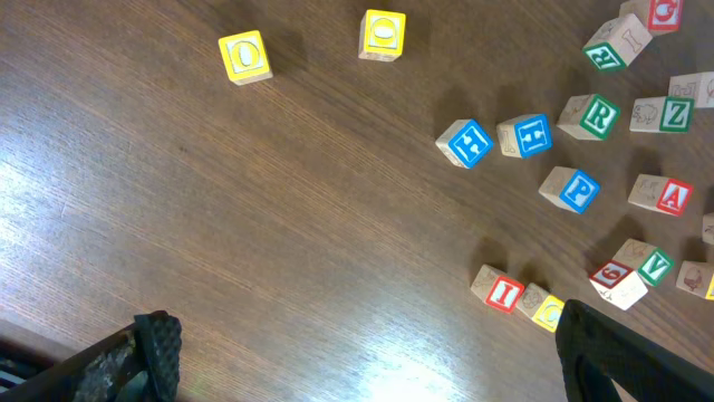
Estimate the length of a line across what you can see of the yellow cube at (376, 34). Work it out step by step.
Real span ≈ 3.3 cm
Opposite edges: (360, 33), (403, 37)
Span in pixels = sqrt((403 - 360)^2 + (37 - 33)^2) = 43 px
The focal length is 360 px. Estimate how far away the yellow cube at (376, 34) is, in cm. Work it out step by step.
Depth = focal length * real span / span in pixels = 360 * 3.3 / 43 = 27.6 cm
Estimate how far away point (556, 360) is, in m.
0.09
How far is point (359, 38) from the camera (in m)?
0.30
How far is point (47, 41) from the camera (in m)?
0.27
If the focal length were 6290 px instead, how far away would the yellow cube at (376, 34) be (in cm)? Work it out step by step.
Depth = focal length * real span / span in pixels = 6290 * 3.3 / 43 = 482.7 cm
